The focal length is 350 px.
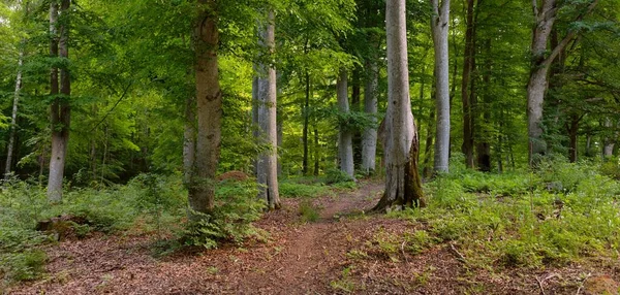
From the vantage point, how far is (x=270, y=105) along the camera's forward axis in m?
6.63

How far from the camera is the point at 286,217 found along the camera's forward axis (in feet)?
26.0

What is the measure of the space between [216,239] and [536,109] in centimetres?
1047

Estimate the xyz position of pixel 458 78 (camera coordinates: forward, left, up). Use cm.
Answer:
(1750, -743, 344)

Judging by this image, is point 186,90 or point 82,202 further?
point 82,202

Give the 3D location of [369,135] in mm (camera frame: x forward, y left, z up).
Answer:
(15688, -2670, 534)

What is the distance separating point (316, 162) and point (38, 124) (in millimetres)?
15556

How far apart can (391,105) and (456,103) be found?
14093 mm

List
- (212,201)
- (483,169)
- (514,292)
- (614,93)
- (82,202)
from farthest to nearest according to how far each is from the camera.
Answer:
(483,169), (614,93), (82,202), (212,201), (514,292)

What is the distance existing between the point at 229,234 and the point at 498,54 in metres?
13.7

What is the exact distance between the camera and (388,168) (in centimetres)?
698

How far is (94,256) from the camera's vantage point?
527 cm

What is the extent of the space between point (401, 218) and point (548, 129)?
775 centimetres

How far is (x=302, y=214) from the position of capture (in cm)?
798

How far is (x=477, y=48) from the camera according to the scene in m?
15.0

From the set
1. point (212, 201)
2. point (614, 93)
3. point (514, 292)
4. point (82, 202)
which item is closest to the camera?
point (514, 292)

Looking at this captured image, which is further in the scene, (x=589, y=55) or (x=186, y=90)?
(x=589, y=55)

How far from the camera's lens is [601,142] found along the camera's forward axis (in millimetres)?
19281

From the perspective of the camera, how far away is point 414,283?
366cm

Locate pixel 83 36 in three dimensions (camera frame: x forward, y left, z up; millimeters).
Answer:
(10047, 6527, 3196)

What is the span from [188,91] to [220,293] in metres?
3.61

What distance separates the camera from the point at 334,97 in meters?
21.3

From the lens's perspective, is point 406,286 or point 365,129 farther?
point 365,129
